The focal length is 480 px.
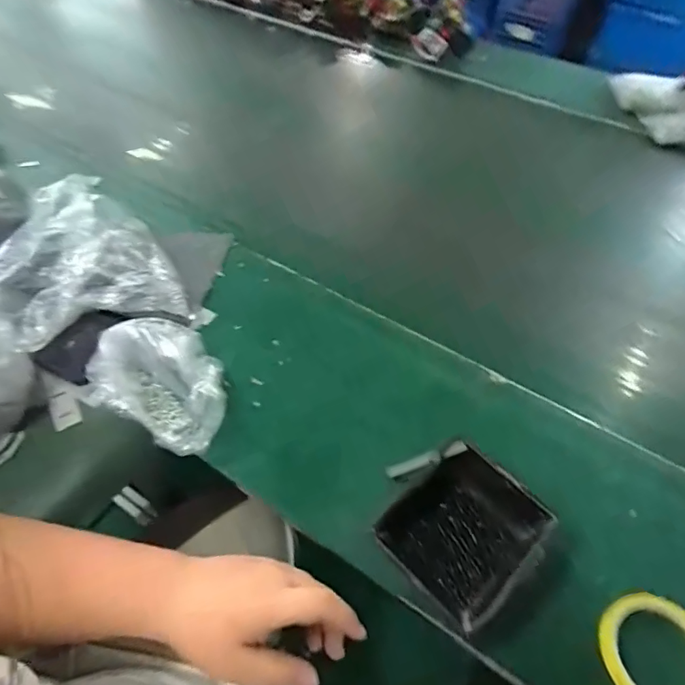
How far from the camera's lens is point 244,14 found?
1.420 metres

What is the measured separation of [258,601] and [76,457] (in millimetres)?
300

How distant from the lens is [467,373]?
23.15 inches

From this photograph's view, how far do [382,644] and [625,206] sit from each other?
1063 mm

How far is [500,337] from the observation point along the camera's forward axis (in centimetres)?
73.8

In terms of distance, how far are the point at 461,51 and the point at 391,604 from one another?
128.5cm

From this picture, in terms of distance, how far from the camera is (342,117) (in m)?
1.616

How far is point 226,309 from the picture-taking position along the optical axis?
2.138 ft

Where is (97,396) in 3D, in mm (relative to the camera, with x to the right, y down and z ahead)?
(-279, 61, 545)

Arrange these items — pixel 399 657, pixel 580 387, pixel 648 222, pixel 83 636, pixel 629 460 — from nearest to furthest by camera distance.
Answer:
pixel 83 636, pixel 629 460, pixel 399 657, pixel 580 387, pixel 648 222

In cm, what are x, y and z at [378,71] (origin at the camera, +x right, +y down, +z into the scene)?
(10.5, -78.1, 138.0)

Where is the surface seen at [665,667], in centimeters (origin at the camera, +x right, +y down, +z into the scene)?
(27.4, 27.5, 40.6)

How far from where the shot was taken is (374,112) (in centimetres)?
159.3

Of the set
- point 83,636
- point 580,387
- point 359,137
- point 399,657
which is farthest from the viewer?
point 359,137

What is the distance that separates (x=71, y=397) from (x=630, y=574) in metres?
0.621

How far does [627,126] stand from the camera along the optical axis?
108.4 cm

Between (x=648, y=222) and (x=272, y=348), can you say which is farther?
(x=648, y=222)

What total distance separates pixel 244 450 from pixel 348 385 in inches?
5.68

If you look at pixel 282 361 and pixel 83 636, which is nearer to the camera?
pixel 83 636

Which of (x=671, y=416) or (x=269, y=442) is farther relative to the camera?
(x=671, y=416)

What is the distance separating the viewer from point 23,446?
0.500 m

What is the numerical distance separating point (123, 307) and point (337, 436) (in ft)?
1.035

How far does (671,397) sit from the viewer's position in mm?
1196
